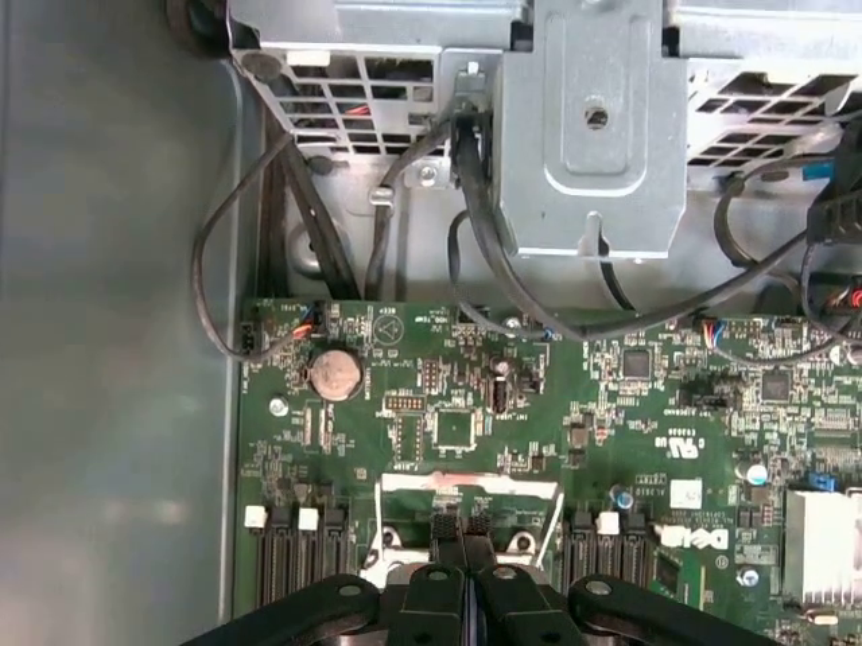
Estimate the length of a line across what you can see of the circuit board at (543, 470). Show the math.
Physical span ≈ 25.1 cm
Opposite edges: (238, 454), (852, 487)
Span in the image = √((852 − 238)² + (487 − 454)²) = 615 px
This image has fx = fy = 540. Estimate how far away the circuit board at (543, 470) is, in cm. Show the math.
Depth = focal length × physical span / span in the image = 540 × 25.1 / 615 = 22.0 cm
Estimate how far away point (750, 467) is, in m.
0.21
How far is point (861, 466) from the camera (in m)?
0.22
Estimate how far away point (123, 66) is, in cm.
13.5
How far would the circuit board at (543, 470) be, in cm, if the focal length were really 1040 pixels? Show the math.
Depth = focal length × physical span / span in the image = 1040 × 25.1 / 615 = 42.4 cm
